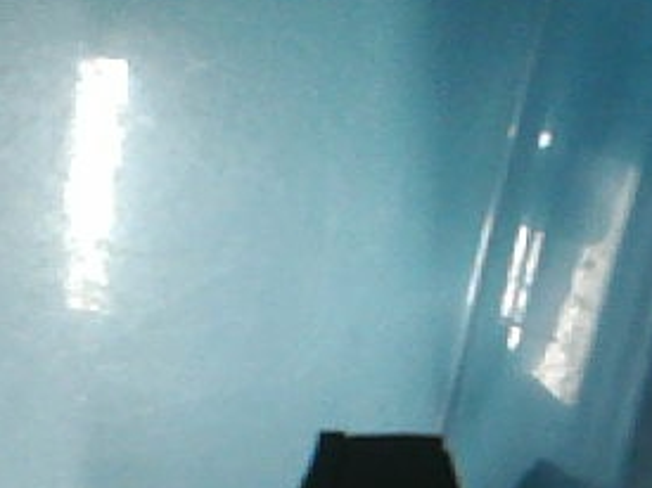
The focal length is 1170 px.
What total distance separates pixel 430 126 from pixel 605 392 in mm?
117

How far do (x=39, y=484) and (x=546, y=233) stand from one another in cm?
9.6

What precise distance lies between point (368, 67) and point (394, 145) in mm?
14

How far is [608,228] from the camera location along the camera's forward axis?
0.442ft

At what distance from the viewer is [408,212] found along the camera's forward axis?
0.204 m

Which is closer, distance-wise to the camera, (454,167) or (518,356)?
(518,356)

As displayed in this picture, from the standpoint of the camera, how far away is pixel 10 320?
198 mm

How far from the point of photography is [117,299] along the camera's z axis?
7.83 inches

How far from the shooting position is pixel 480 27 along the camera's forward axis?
0.671ft

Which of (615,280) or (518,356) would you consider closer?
(615,280)

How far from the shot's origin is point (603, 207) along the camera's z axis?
0.141 metres

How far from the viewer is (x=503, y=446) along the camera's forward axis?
12.1 centimetres

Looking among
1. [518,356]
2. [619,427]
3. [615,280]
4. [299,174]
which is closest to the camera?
[619,427]

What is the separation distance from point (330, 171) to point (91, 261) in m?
0.041

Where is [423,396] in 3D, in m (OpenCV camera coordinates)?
(0.018, 0.028, 0.212)

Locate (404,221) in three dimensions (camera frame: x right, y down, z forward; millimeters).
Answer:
(14, -4, 204)

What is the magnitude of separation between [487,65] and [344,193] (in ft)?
0.115

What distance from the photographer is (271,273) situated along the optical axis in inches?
7.94

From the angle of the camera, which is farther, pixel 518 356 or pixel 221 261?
pixel 221 261

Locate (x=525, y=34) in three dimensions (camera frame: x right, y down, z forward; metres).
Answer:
(0.036, -0.038, 0.207)

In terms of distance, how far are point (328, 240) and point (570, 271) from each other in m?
0.062

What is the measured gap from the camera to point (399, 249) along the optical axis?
0.205 m

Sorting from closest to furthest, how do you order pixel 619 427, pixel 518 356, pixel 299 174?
pixel 619 427 < pixel 518 356 < pixel 299 174
